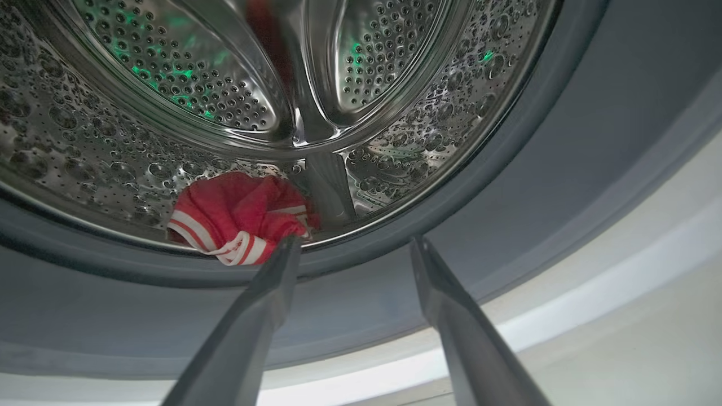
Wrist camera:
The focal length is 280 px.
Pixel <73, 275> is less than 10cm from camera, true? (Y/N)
N

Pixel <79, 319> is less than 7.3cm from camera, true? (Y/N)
N

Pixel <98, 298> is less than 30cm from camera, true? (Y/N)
Y

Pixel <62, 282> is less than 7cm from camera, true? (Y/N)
N

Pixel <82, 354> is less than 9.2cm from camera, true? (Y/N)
N

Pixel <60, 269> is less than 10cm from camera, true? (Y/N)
N

